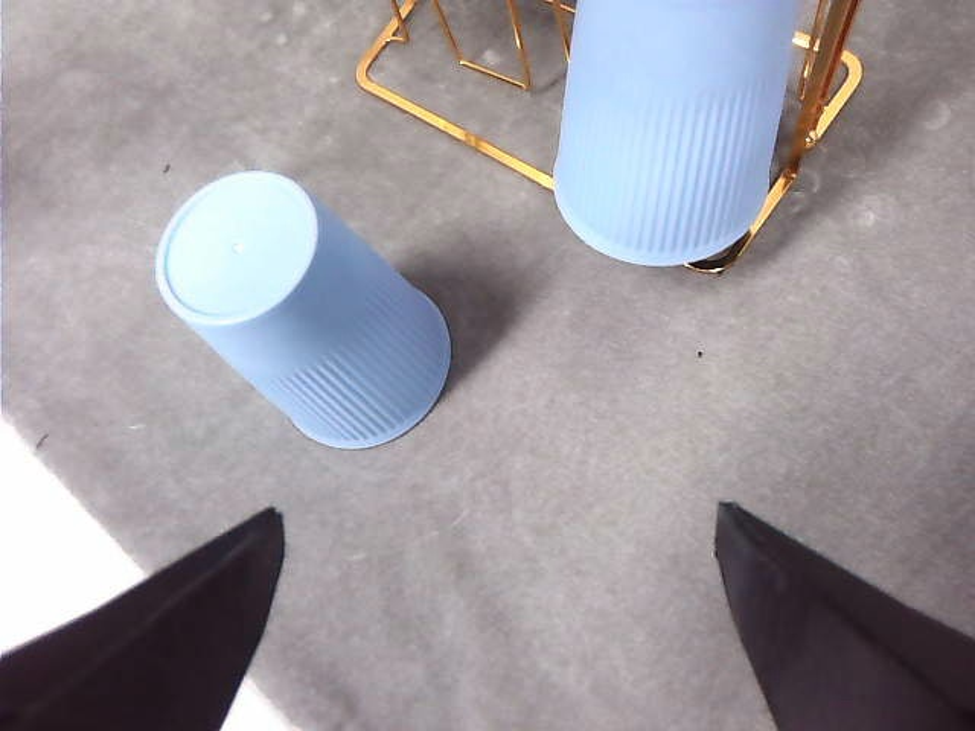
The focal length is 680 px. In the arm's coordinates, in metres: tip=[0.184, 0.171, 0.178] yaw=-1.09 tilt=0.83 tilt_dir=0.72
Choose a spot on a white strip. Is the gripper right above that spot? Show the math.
White strip: at (63, 567)
Spot straight below the gripper: (602, 607)
Offset right in the picture: about -0.240 m
Offset up in the picture: about 0.020 m
Picture right, in the arm's axes = (cos(yaw), sin(yaw)) = (cos(-1.09), sin(-1.09)) = (0.462, -0.887)
Picture up, in the arm's axes = (-sin(yaw), cos(yaw)) = (0.887, 0.462)
Move = offset right * picture right + offset up * picture up = -0.240 * (0.462, -0.887) + 0.020 * (0.887, 0.462) = (-0.093, 0.222) m
Goal = tip + move = (0.184, 0.171) + (-0.093, 0.222) = (0.091, 0.393) m
Distance to move = sqrt((-0.093)^2 + 0.222^2) = 0.241 m
Lined up (within 0.02 m)? 0.241 >= 0.02, so no
